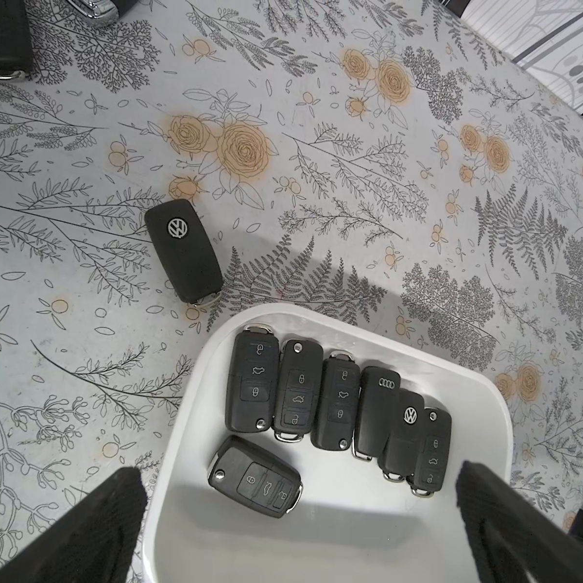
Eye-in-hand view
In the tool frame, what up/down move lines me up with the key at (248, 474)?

Down by 0.115 m

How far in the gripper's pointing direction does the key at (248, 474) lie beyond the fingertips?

Roughly 0.084 m

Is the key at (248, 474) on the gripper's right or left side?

Left

